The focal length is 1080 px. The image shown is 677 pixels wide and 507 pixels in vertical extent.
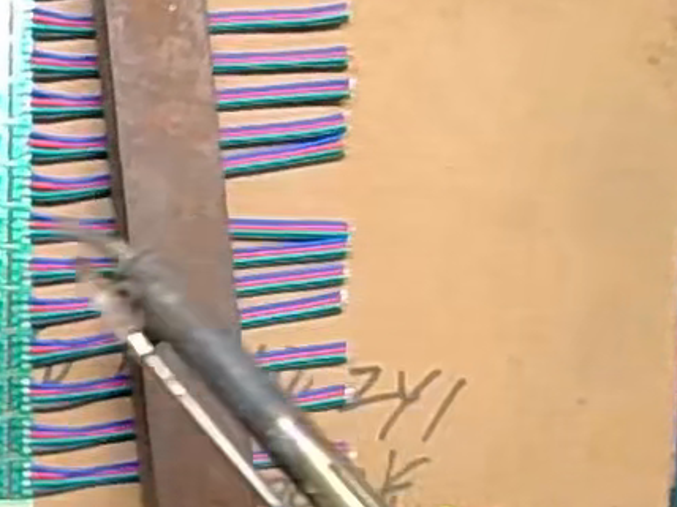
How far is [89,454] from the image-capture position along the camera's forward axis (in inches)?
11.83

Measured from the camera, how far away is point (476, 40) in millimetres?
354

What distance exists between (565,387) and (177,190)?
0.460 feet

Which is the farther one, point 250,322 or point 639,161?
point 639,161

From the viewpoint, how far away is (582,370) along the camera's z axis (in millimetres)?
361

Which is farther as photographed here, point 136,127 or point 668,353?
point 668,353

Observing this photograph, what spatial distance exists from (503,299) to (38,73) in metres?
0.16

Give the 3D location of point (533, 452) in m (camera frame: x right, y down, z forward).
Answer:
(0.058, 0.062, 0.353)

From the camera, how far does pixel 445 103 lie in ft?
1.15

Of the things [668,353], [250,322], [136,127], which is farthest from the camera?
[668,353]

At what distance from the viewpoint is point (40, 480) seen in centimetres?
29.4

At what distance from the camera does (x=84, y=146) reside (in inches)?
12.09

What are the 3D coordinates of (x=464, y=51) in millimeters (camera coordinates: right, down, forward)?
(35, -61, 353)

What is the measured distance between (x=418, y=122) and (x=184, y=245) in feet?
0.29

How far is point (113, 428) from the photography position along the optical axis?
0.992 feet

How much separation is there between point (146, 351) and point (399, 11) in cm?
14.8

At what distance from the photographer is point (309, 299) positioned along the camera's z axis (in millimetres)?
333

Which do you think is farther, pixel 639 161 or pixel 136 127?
pixel 639 161

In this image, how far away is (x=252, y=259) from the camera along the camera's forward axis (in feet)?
1.09

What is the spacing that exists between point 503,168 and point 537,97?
24mm

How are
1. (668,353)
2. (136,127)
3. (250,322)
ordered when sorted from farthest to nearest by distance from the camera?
(668,353) → (250,322) → (136,127)

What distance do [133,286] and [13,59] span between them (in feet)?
0.32

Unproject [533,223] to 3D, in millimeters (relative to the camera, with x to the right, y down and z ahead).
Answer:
(57, -8, 360)
